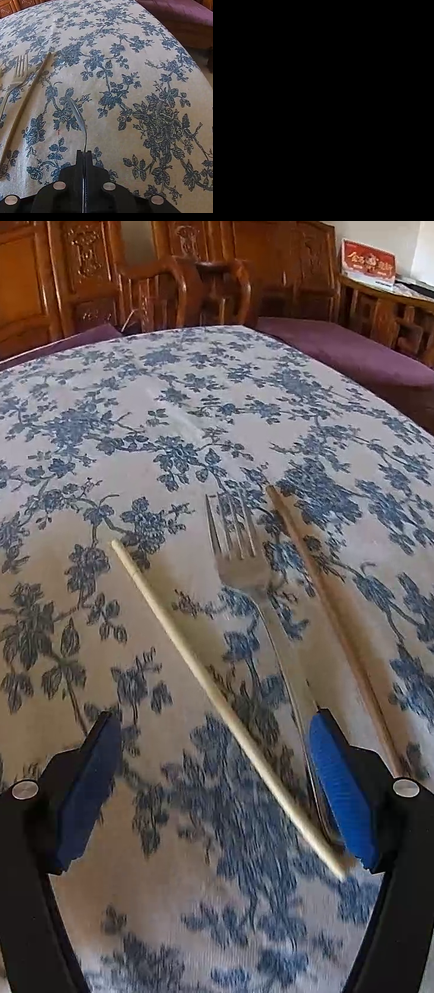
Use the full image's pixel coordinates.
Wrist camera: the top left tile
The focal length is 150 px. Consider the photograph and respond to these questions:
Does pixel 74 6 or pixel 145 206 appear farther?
pixel 74 6

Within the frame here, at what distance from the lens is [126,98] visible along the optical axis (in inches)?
6.87

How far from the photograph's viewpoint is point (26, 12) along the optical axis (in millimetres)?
464

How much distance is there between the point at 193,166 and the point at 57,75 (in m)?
0.20

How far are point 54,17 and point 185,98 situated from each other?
1.272 feet

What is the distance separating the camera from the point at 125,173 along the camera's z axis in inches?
4.94

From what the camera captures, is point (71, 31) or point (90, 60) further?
point (71, 31)

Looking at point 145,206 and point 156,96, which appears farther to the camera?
point 156,96

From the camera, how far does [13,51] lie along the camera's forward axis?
271 mm

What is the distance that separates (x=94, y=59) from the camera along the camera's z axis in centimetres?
22.2

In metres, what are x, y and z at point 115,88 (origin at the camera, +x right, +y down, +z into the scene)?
(0.011, -0.022, 0.185)

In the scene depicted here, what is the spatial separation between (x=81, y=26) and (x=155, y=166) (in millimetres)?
301

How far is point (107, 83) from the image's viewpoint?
0.622 ft

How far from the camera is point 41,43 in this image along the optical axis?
27.4cm

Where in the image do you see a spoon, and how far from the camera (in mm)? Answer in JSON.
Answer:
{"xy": [78, 112], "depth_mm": 167}

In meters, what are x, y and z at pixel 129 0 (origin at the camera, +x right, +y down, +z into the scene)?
(0.092, -0.354, 0.420)

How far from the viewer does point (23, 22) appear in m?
0.39

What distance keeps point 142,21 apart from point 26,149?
332 millimetres
